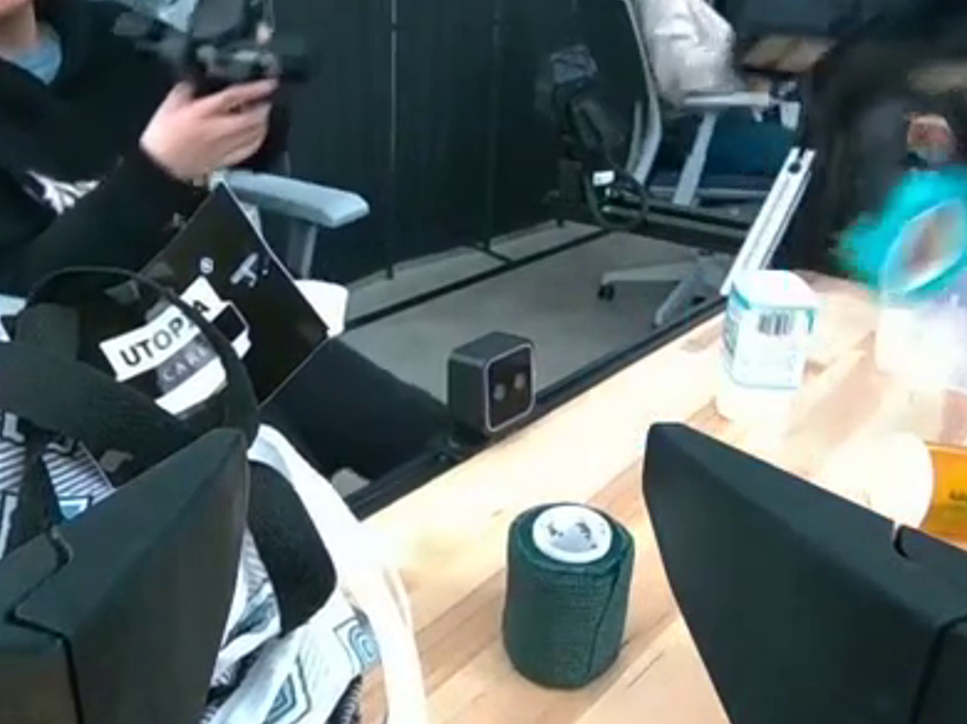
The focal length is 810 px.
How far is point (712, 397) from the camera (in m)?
0.506
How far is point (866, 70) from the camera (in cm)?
36.3
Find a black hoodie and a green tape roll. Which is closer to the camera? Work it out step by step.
Black hoodie: pixel (21, 187), depth ~ 70.1 cm
Green tape roll: pixel (571, 549), depth ~ 28.7 cm
Compare the depths: 28.7 < 70.1
Closer to the camera: green tape roll
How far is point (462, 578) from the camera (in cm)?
35.3
